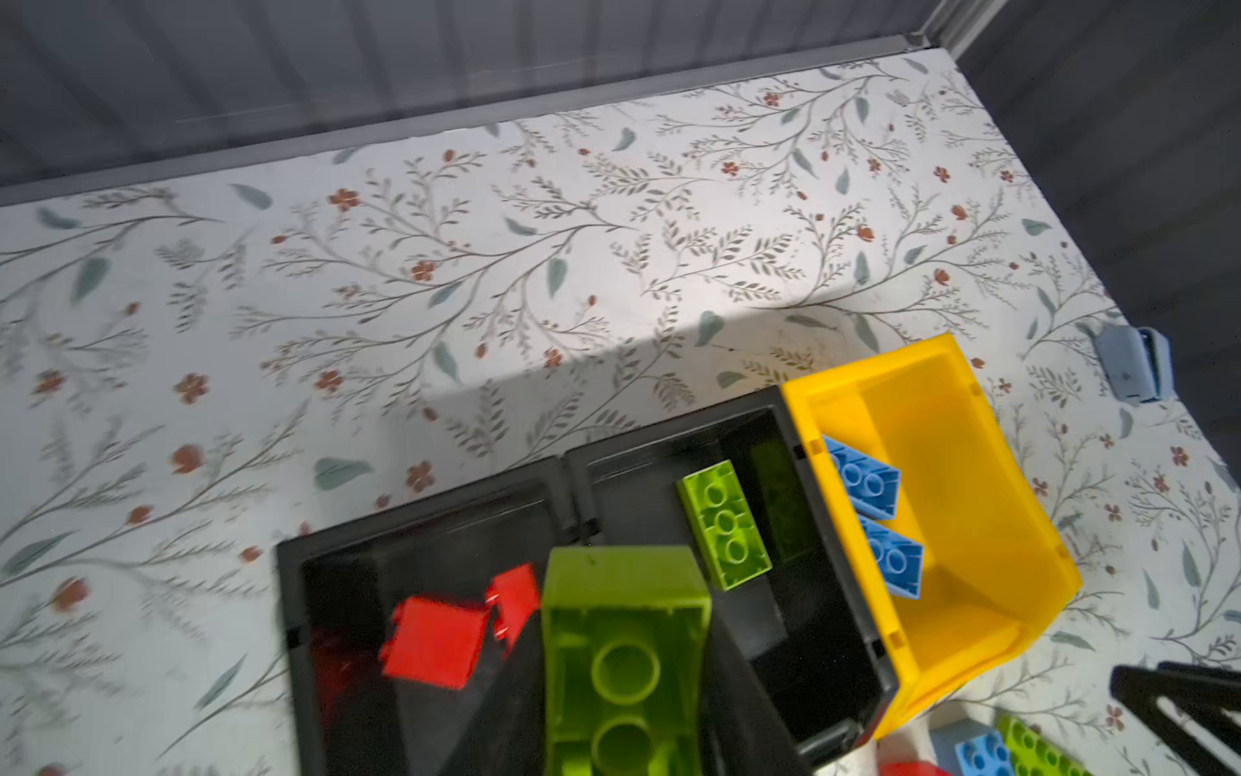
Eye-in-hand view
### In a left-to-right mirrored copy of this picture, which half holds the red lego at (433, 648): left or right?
right

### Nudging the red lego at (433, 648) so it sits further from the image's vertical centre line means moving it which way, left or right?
left

